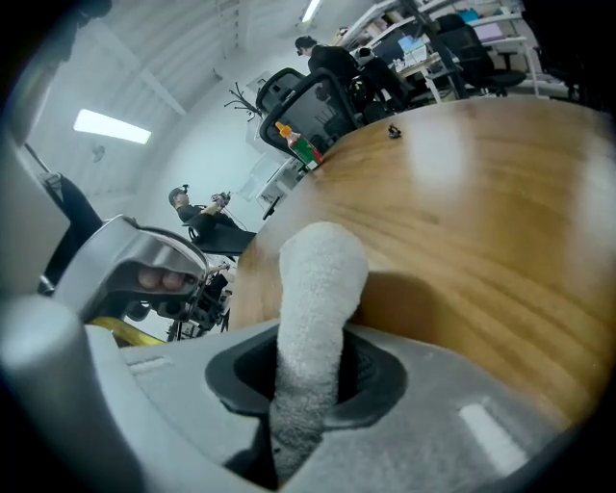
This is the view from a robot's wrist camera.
1. Distance, the spot at pixel (334, 343) to the spot at pixel (231, 153) in m?
roughly 2.78 m
2. how far between the spot at pixel (267, 180) and the spot at pixel (284, 156)
Answer in m.
roughly 0.51 m
3. How far does the camera sit from the spot at pixel (231, 153) in m?
roughly 1.97 m
4. Guess how far the spot at pixel (334, 343) is from the lens. Answer in m.
roughly 0.09 m
